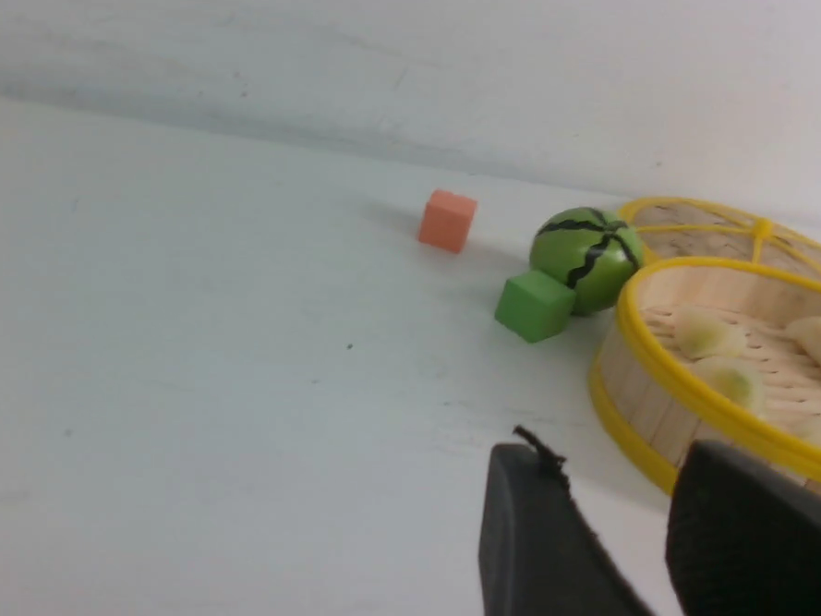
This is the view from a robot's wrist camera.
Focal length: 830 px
To push the cream-white pleated dumpling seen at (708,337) away from the green cube seen at (536,305), should I put my hand on the left or right side of the cream-white pleated dumpling, as seen from the camera?
Answer:
left
Would a leftward swipe starting at the cream-white pleated dumpling, as seen by the camera, head toward the green cube seen at (536,305)?
Answer:
yes
With x growing to the right, is centre_x minus the watermelon ball's x greater than zero?
Answer:
no
